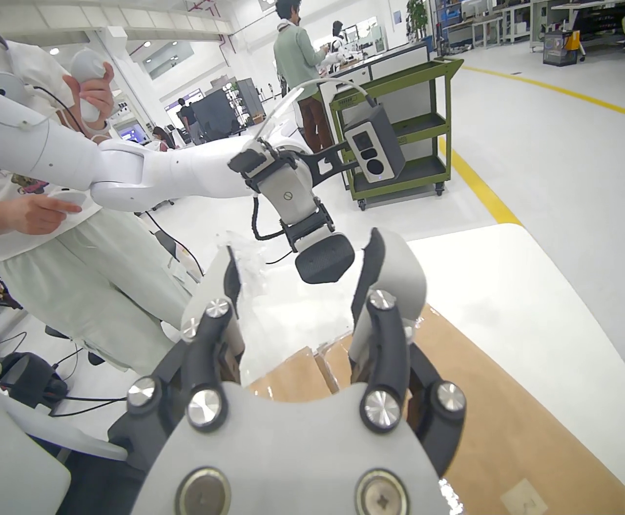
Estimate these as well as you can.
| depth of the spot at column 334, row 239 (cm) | 22.5 |
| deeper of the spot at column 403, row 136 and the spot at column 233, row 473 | spot at column 403, row 136 |
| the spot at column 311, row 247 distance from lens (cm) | 23.0 |
